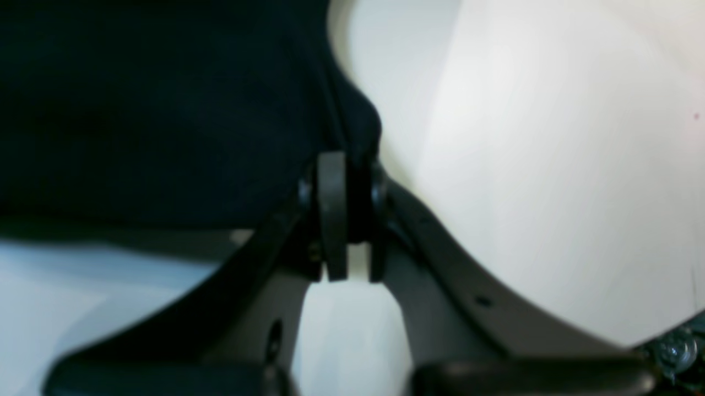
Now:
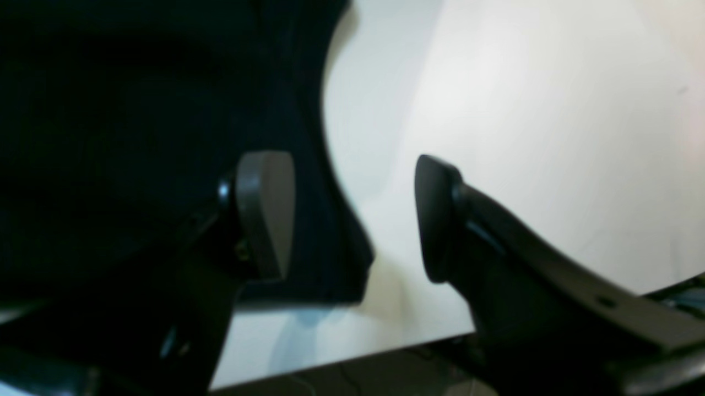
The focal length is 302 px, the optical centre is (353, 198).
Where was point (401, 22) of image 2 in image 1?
[411, 53]
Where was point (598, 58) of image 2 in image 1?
[616, 79]
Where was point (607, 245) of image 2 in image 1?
[629, 278]
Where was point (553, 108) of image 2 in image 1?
[571, 135]
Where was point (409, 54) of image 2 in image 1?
[420, 87]
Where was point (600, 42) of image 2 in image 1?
[618, 62]
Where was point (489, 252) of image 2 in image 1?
on the gripper
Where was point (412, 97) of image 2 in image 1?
[423, 132]
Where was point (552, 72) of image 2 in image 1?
[569, 97]
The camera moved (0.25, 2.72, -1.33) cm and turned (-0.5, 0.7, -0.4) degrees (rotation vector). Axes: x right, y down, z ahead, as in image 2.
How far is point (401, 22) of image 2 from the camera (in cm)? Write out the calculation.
Same point in image 1: (411, 53)
Lens distortion: small
With the camera's turn undone = (411, 53) rotated by (0.5, -0.7, 0.4) degrees = (408, 50)
Disparity in y = 50 - 22 = 28 px
Pixels from centre = 50 - 198 = -148 px
Depth = (focal length × move down - pixels from centre × move ahead) / disparity = (302 × 2.72 - (-148) × (-1.33)) / 28 = (821.44 - 196.84) / 28 = 624.6 / 28 = 22.3 cm
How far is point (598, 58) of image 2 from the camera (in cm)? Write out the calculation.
Same point in image 1: (616, 79)
Lens distortion: small
With the camera's turn undone = (616, 79) rotated by (0.5, -0.7, 0.4) degrees = (611, 79)
Disparity in y = 79 - 58 = 21 px
Pixels from centre = 79 - 198 = -119 px
Depth = (focal length × move down - pixels from centre × move ahead) / disparity = (302 × 2.72 - (-119) × (-1.33)) / 21 = (821.44 - 158.27) / 21 = 663.17 / 21 = 31.6 cm
